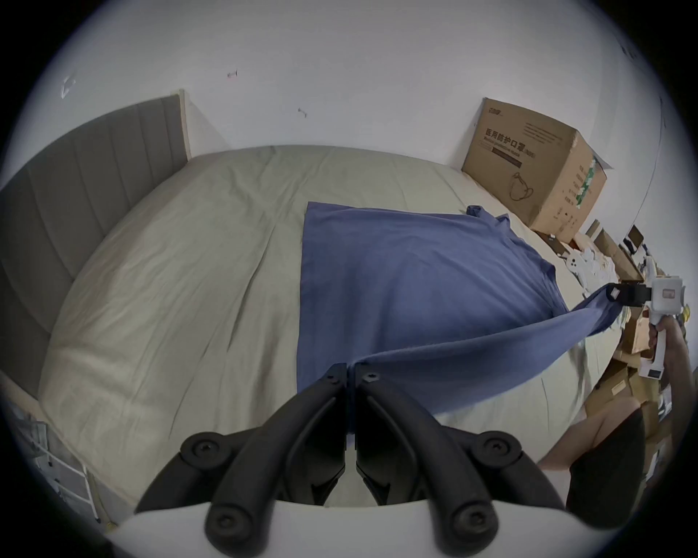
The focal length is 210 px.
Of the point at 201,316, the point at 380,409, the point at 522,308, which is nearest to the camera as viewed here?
the point at 380,409

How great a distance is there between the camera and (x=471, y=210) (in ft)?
1.685

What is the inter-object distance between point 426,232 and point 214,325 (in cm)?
41.3

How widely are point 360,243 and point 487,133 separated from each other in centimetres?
109.2

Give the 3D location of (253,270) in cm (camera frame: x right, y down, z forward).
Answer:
(-13.8, -1.4, 27.8)

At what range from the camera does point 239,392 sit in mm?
168

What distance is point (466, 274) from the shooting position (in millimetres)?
339

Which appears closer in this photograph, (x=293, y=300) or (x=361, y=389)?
(x=361, y=389)

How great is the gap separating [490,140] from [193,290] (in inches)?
51.62

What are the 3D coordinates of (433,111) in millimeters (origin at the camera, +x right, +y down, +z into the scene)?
(426, -857, 763)

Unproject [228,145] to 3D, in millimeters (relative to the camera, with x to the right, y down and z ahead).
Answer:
(-587, -657, 757)

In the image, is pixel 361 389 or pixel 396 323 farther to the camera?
pixel 396 323

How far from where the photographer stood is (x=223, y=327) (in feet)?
0.698

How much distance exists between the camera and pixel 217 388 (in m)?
0.165

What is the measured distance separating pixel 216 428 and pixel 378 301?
0.243 metres

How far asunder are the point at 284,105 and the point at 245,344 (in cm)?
100.0

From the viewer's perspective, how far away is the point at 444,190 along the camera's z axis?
0.632 meters

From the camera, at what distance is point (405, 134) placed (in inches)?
33.82

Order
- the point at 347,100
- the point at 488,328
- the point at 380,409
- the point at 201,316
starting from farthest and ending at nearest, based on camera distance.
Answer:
the point at 347,100 → the point at 488,328 → the point at 201,316 → the point at 380,409

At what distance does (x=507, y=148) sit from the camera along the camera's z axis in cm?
66.0

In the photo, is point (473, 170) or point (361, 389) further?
point (473, 170)

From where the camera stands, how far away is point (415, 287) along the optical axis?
0.299m

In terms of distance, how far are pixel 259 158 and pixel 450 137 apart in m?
0.978
